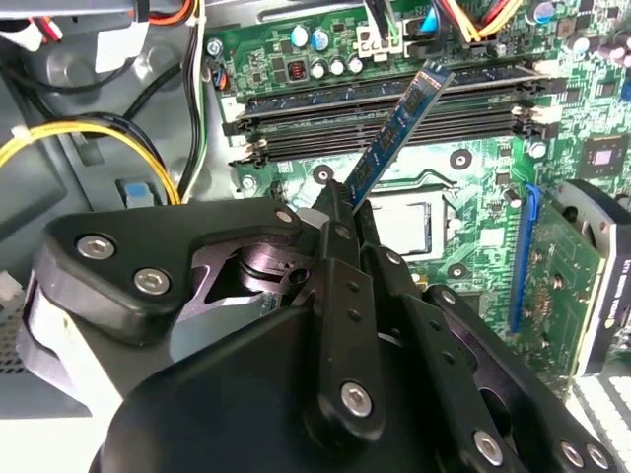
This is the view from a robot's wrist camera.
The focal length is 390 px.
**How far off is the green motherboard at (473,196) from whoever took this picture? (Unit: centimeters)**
Approx. 22.1cm.

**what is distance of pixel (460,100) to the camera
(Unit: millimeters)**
Approx. 192mm.

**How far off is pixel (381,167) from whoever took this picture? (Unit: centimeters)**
Approx. 14.9cm.

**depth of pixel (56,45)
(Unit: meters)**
Approx. 0.209m.

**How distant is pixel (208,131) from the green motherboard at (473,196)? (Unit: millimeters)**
Approx. 156mm.

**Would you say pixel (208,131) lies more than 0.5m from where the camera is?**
No.

